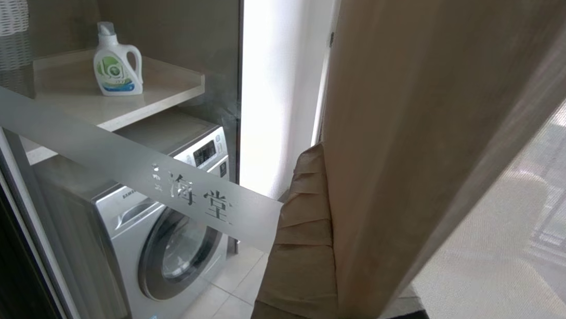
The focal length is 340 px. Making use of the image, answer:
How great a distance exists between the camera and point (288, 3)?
4.915 ft

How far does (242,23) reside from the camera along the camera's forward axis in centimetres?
124.3

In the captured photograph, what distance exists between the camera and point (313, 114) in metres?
1.92

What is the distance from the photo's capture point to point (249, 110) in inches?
58.51

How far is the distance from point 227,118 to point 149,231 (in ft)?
1.78

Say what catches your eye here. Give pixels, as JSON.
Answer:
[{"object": "beige curtain", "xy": [405, 138]}, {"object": "wicker basket", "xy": [0, 18]}]

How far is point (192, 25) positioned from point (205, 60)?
0.13 meters

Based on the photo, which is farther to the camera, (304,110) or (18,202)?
(304,110)

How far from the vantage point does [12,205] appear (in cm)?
62.8

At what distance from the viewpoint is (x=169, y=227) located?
1148 millimetres

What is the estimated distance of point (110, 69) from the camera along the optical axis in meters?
1.20

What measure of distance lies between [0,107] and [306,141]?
1.60 meters

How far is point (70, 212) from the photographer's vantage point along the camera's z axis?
95.2 cm

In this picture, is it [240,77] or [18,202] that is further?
[240,77]

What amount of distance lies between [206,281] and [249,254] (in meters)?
0.30

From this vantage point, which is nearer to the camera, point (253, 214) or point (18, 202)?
point (253, 214)

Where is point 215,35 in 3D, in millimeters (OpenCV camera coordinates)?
(-251, -462, 1288)

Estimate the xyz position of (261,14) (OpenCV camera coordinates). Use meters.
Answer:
(-0.081, -0.561, 1.333)
